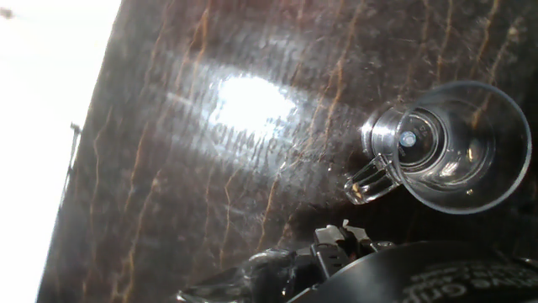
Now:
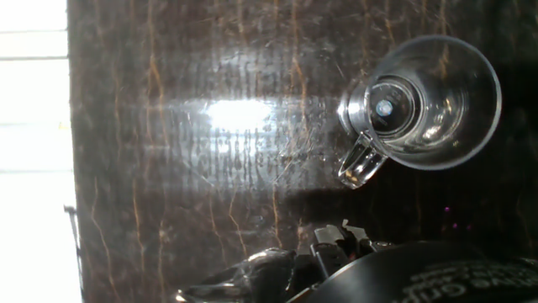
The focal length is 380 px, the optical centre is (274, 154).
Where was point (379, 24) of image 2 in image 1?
[431, 58]
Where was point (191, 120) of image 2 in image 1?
[220, 86]
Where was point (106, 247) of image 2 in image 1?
[97, 176]
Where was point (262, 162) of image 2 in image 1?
[274, 149]
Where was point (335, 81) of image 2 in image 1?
[371, 97]
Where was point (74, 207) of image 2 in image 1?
[80, 128]
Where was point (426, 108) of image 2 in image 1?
[448, 151]
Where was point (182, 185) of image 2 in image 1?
[190, 143]
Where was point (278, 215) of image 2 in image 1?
[271, 204]
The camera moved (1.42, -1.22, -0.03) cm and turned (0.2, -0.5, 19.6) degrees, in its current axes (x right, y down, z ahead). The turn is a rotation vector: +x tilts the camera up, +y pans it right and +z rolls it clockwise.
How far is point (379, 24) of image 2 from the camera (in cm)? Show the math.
In image 1: (431, 58)
Lens distortion: small
Corrected for the turn = (431, 58) rotated by (-0.2, 0.5, -19.6) degrees = (393, 11)
Disparity in x = 393 − 379 = 14 px
Pixels from centre = 393 − 274 = 119 px
Depth = (focal length × move right − pixels from centre × move ahead) / disparity = (380 × 1.42 − 119 × (-0.03)) / 14 = (539.6 − (-3.57)) / 14 = 543.17 / 14 = 38.8 cm
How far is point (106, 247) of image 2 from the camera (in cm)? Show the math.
In image 1: (97, 176)
Lens distortion: small
Corrected for the turn = (97, 176) rotated by (-0.2, 0.5, -19.6) degrees = (119, 235)
Disparity in x = 119 − 106 = 13 px
Pixels from centre = 119 − 274 = -155 px
Depth = (focal length × move right − pixels from centre × move ahead) / disparity = (380 × 1.42 − (-155) × (-0.03)) / 13 = (539.6 − 4.65) / 13 = 534.95 / 13 = 41.2 cm
